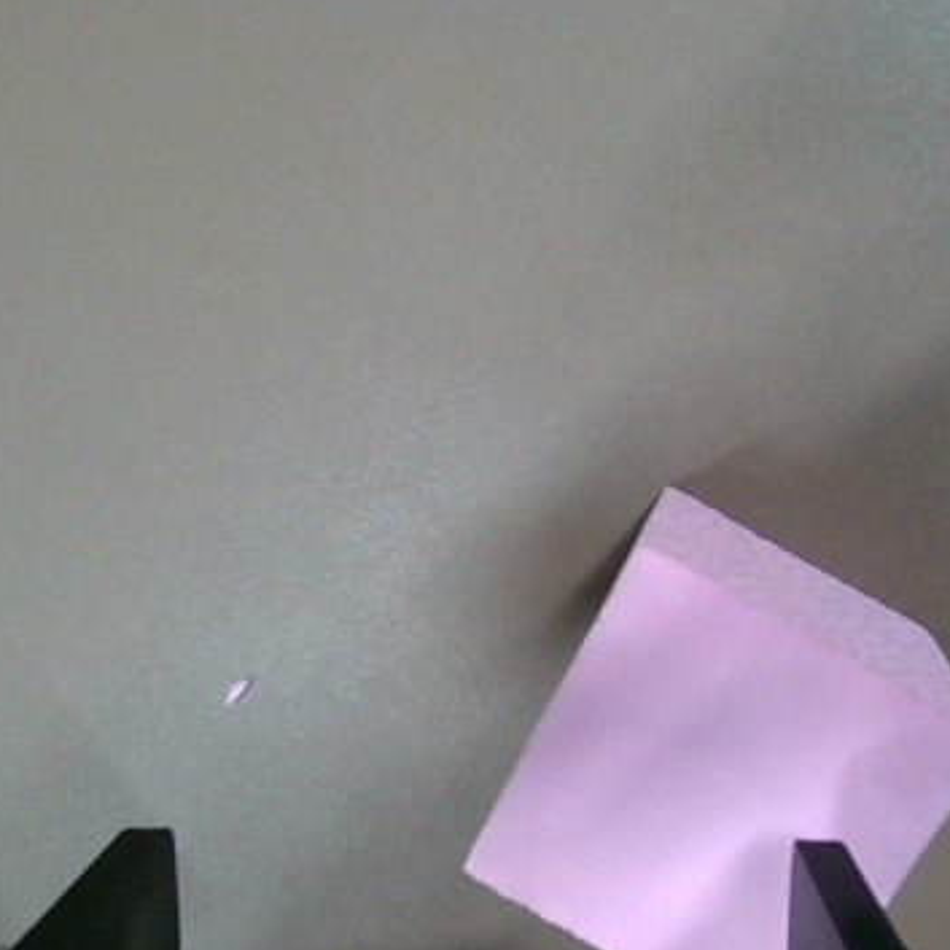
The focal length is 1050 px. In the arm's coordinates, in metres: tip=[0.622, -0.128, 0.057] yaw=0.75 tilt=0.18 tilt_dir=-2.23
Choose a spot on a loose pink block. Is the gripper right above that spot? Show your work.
Loose pink block: at (730, 771)
Spot straight below the gripper: (487, 885)
Error right in the picture ≈ 0.039 m
Error up in the picture ≈ 0.021 m
Picture right, in the arm's axes = (cos(yaw), sin(yaw)) = (cos(0.75), sin(0.75)) = (0.732, 0.682)
Picture up, in the arm's axes = (-sin(yaw), cos(yaw)) = (-0.682, 0.732)
Move = error right · picture right + error up · picture up = 0.039 · (0.732, 0.682) + 0.021 · (-0.682, 0.732) = (0.014, 0.042) m
New position = tip + move = (0.622, -0.128) + (0.014, 0.042) = (0.636, -0.086) m
Distance to move = √(0.014² + 0.042²) = 0.044 m
Lined up (within 0.02 m)? 0.044 ≥ 0.02, so no
